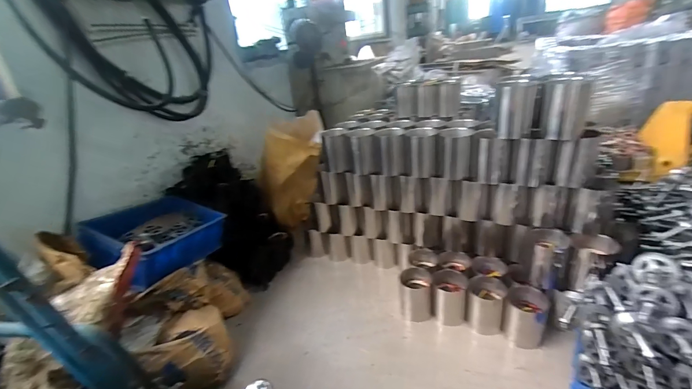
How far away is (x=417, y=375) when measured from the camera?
101.9 centimetres

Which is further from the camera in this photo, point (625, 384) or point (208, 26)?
point (208, 26)

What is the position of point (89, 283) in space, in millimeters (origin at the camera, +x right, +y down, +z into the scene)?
(-581, 203, 747)

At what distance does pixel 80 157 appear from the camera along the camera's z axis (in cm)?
104.0

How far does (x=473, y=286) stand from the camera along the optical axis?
1.160 meters

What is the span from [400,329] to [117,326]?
0.870 metres

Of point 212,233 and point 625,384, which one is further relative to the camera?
point 212,233

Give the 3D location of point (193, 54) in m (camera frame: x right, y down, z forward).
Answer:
(-0.708, -0.651, 1.529)

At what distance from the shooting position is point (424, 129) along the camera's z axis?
1.244 meters

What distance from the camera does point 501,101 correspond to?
1.026m

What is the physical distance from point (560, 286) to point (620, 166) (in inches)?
49.48

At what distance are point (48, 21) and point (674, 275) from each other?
70.98 inches

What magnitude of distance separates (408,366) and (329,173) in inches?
30.96

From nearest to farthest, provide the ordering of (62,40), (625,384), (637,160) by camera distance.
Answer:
1. (625,384)
2. (62,40)
3. (637,160)

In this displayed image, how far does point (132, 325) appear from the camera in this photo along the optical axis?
1011mm

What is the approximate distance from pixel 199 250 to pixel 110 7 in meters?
0.931

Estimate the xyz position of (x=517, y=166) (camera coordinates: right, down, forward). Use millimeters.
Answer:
(566, -93, 1085)

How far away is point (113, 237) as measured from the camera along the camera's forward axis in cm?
104.3

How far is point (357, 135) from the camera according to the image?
1.287 meters

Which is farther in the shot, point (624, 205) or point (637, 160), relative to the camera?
point (637, 160)

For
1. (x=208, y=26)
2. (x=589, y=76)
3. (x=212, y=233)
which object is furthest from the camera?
(x=589, y=76)

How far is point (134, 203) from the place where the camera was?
4.216 feet

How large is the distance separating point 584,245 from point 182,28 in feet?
5.851
